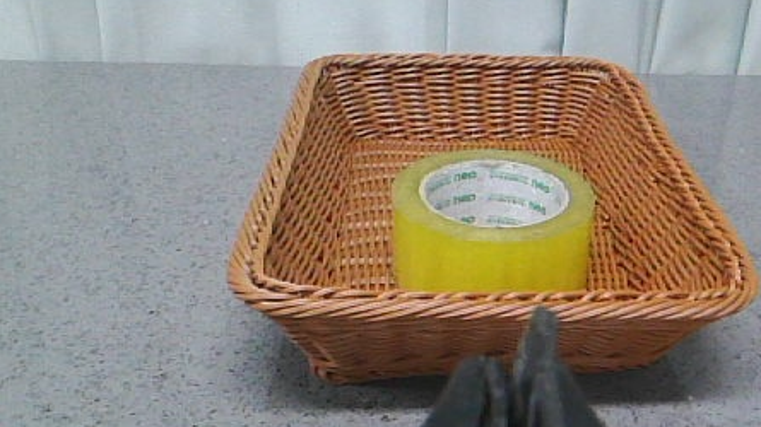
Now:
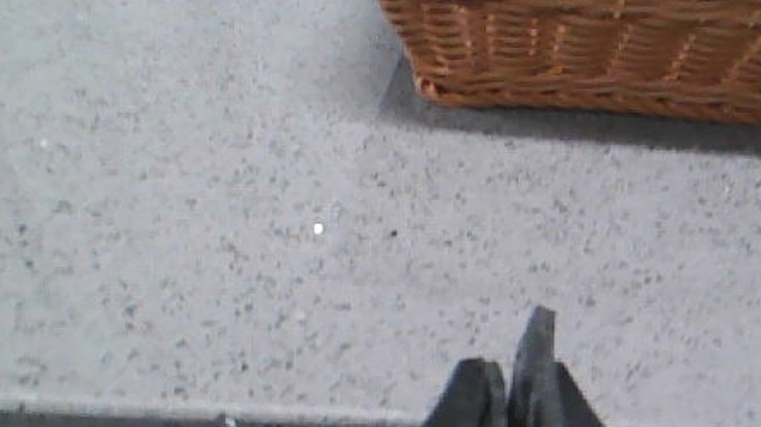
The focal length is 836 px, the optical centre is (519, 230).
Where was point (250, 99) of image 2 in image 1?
[181, 397]
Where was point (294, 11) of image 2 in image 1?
[208, 289]
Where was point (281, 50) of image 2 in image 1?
[201, 337]
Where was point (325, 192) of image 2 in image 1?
out of view
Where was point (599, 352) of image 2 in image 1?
out of view
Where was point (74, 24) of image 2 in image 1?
[26, 329]
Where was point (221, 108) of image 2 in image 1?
[159, 410]
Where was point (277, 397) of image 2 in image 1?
out of view
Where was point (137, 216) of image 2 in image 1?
out of view
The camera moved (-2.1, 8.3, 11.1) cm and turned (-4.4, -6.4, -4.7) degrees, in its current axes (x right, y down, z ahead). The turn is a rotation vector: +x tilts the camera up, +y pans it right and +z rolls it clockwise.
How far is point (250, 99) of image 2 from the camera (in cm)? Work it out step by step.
Same point in image 1: (181, 397)
Lens distortion: small
Without the rotation = (181, 397) rotated by (4.4, 6.4, 4.7) degrees = (279, 303)
Disparity in y = 303 - 99 = 204 px
Pixels from centre = 303 - 230 = 73 px
Depth = (focal length · move down - pixels from centre · move ahead) / disparity = (836 · 8.3 - 73 · 11.1) / 204 = (6938.8 - 810.3) / 204 = 6128.5 / 204 = 30.0 cm
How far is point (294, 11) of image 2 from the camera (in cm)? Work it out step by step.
Same point in image 1: (208, 289)
Lens distortion: small
Without the rotation = (208, 289) rotated by (4.4, 6.4, 4.7) degrees = (310, 203)
Disparity in y = 203 - 11 = 192 px
Pixels from centre = 203 - 230 = -27 px
Depth = (focal length · move down - pixels from centre · move ahead) / disparity = (836 · 8.3 - (-27) · 11.1) / 192 = (6938.8 - (-299.7)) / 192 = 7238.5 / 192 = 37.7 cm
